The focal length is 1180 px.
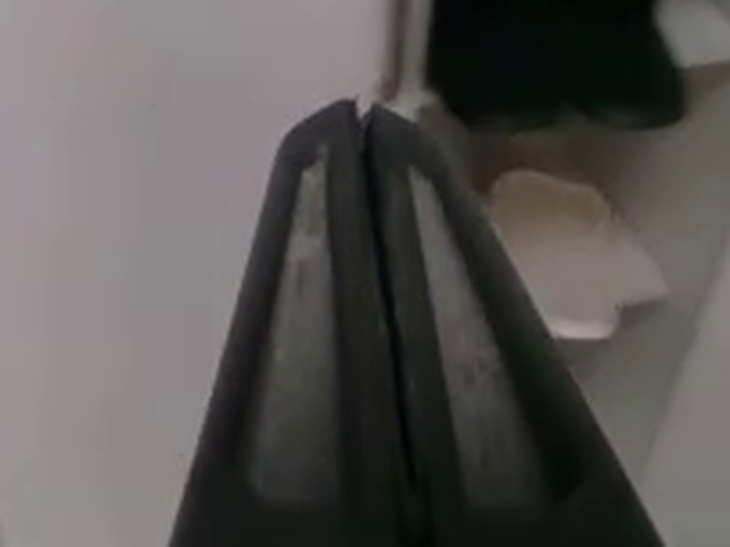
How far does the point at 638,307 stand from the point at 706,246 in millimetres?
112

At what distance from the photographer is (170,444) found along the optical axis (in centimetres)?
64.4

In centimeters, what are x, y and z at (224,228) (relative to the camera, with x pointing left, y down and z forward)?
(6.6, -2.2, 54.7)

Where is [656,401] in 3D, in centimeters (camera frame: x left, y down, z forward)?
(-20.4, 8.8, 85.9)

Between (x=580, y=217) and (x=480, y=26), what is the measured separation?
23.5cm

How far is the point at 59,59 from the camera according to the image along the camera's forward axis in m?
0.45

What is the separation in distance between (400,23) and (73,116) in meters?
0.14

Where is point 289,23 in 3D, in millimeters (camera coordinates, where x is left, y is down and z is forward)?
(31, -103, 478)

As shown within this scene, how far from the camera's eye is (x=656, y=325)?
847mm

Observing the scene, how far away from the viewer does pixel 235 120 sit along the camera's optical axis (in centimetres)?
50.5

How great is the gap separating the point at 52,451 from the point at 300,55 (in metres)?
0.26

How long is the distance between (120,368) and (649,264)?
40.7 cm

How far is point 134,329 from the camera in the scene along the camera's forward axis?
0.57 m

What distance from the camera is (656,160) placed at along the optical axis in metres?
0.80

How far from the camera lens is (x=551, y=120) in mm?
611

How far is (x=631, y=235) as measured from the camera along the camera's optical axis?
85.4 centimetres

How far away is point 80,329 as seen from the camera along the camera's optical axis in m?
0.56

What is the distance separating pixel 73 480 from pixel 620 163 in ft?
1.46
